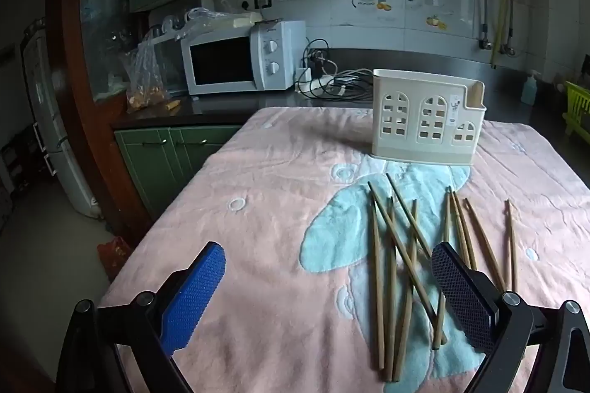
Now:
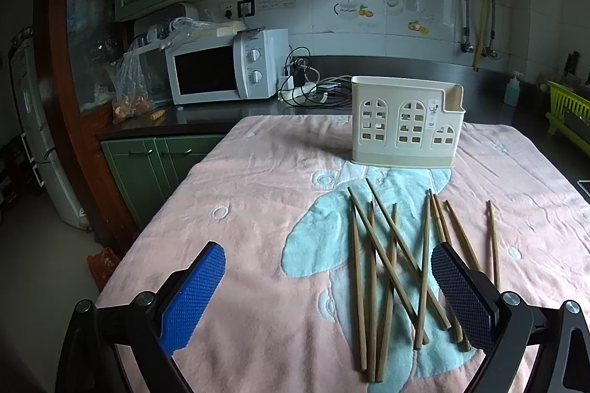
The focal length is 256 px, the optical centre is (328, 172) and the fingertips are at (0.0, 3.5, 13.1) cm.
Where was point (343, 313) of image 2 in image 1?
[362, 310]
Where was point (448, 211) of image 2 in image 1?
[467, 209]
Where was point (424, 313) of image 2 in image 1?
[444, 313]
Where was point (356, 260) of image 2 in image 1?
[376, 256]
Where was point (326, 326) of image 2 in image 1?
[344, 323]
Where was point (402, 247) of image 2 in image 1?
[422, 244]
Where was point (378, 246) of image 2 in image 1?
[398, 242]
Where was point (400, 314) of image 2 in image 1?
[418, 313]
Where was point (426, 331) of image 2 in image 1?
[444, 331]
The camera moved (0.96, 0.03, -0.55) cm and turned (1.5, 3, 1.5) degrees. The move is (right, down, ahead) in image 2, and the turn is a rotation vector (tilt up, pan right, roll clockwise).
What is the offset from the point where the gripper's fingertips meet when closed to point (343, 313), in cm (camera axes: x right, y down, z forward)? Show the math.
In image 1: (362, 310)
Lens distortion: too large to triangulate
Depth ~ 21.7 cm
Right of the camera ~ 1.4 cm
Down from the camera ~ 13.4 cm
From the fingertips = (right, down, depth) - fingertips = (1.4, 13.4, 21.7) - (0.0, 3.5, 13.1) = (1.4, 9.9, 8.6) cm
Between the fingers? no
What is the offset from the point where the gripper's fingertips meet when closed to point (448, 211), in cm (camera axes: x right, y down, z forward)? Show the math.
In image 1: (467, 209)
Lens distortion: too large to triangulate
Depth ~ 33.3 cm
Right of the camera ~ 17.0 cm
Down from the camera ~ 5.6 cm
From the fingertips = (right, down, depth) - fingertips = (17.0, 5.6, 33.3) - (0.0, 3.5, 13.1) = (17.0, 2.1, 20.2) cm
Between the fingers? no
